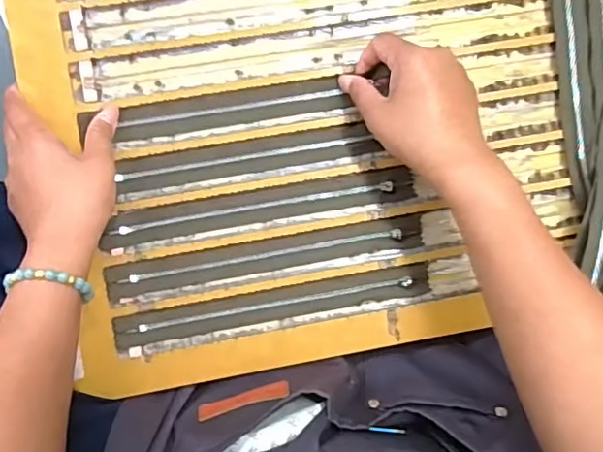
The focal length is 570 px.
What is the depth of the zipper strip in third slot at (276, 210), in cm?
46.1
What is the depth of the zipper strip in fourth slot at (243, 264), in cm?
46.1
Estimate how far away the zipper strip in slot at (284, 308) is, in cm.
46.2
